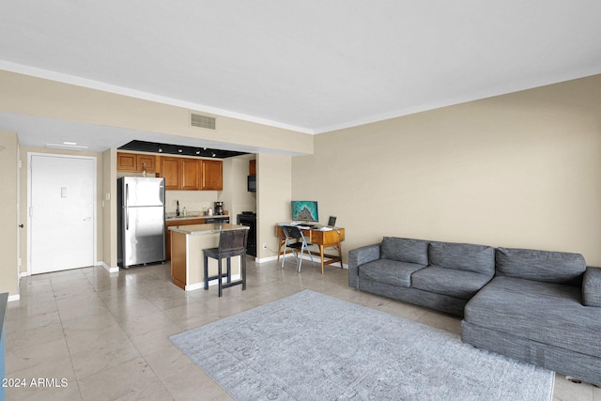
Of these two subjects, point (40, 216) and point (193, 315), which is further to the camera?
point (40, 216)

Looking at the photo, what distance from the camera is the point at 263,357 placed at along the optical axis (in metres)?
2.47

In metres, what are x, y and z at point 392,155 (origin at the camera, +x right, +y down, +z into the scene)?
(1.47, -0.72, 4.70)

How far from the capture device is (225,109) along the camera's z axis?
4406 mm

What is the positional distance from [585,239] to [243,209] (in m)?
5.84

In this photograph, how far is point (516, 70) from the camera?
10.3 feet

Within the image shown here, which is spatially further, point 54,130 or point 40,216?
point 40,216

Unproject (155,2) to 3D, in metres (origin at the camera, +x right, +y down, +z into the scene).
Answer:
(-0.96, -1.31, 1.96)

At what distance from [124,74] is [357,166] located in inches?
142

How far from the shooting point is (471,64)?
2973 millimetres

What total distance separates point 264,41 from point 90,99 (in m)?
2.17

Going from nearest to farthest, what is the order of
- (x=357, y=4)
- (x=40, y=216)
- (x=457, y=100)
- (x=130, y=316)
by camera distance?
(x=357, y=4), (x=130, y=316), (x=457, y=100), (x=40, y=216)

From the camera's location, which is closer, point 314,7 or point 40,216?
point 314,7

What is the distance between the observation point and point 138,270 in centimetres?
530

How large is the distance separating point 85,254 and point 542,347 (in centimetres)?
671

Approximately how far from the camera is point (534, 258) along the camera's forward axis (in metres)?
3.21

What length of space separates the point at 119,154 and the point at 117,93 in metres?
2.56

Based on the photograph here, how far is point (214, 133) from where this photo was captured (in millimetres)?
4336

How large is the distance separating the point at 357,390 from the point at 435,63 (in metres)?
2.98

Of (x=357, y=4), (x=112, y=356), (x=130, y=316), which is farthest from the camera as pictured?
(x=130, y=316)

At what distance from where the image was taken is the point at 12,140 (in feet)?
12.2

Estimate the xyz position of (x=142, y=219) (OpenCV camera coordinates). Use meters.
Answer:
(-2.96, 0.35, 5.54)

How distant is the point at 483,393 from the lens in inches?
79.0
